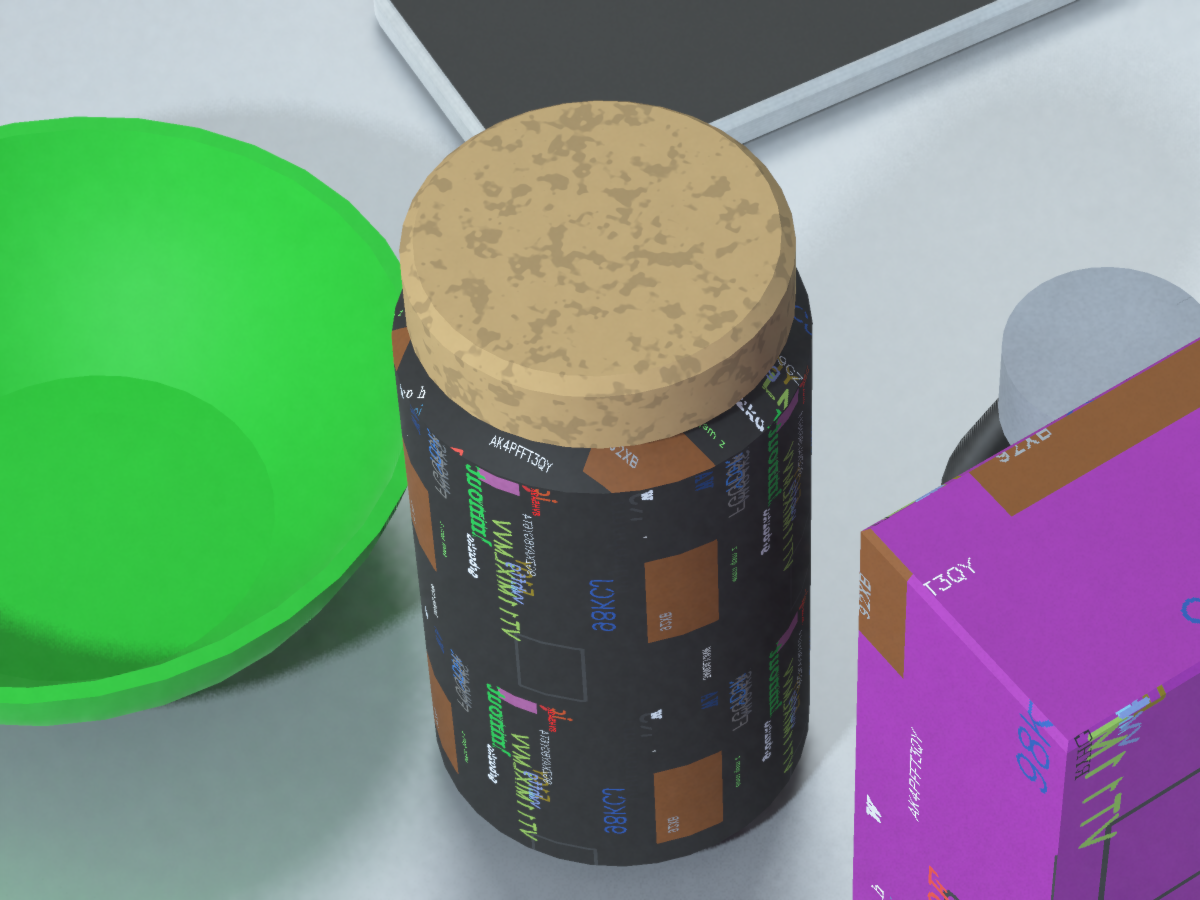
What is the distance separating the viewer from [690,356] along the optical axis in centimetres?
56.4

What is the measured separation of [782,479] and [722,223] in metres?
0.040

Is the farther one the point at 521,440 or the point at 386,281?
the point at 386,281

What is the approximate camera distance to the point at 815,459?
705 millimetres

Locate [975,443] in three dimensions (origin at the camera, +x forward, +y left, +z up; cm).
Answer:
(59.2, -5.3, 0.1)

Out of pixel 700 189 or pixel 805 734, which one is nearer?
pixel 700 189

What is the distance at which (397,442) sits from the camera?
0.671m

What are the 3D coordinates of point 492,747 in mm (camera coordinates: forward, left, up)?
(635, 16, -45)

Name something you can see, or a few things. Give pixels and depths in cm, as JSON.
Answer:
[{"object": "jar", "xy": [609, 477], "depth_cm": 57.5}]

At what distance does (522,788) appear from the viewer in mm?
638

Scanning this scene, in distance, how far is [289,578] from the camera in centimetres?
68.1

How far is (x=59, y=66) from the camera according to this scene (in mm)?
770

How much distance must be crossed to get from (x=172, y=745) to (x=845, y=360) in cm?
13.6

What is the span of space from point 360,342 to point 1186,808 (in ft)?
0.813

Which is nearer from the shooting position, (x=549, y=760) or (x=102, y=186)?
(x=549, y=760)

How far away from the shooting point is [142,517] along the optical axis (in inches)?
27.46

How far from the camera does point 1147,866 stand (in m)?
0.482

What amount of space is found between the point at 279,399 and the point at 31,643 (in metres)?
0.061
